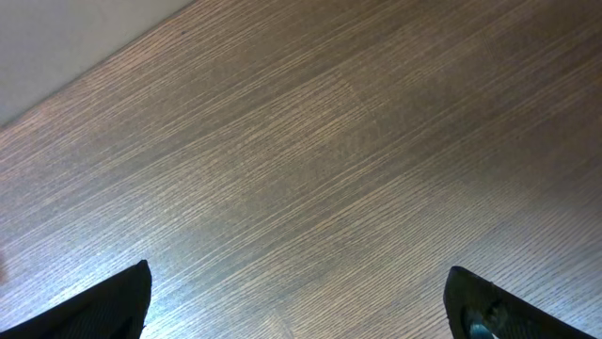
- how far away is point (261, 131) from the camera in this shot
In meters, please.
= 0.29
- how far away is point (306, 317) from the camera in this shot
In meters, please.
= 0.27
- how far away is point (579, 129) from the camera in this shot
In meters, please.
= 0.28
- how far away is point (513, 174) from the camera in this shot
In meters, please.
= 0.27
